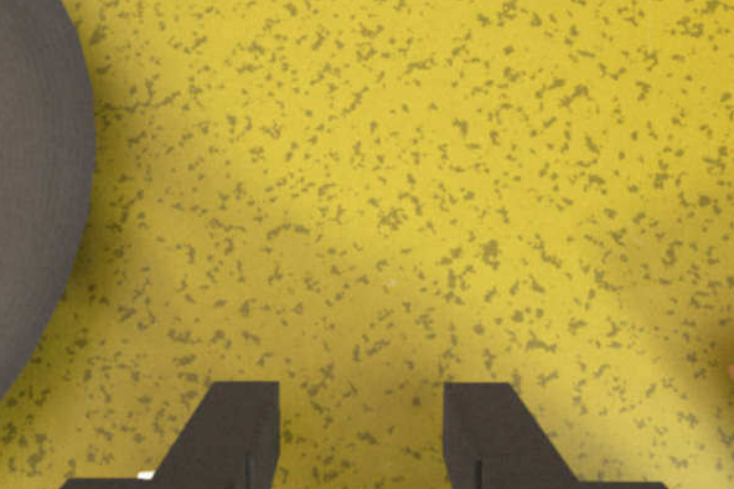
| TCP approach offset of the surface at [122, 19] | 3 in |
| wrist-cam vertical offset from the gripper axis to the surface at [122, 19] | 4 in up |
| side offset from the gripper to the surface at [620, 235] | 3 in to the right |
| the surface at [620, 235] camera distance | 6 in |
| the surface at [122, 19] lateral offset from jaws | 3 in to the left |
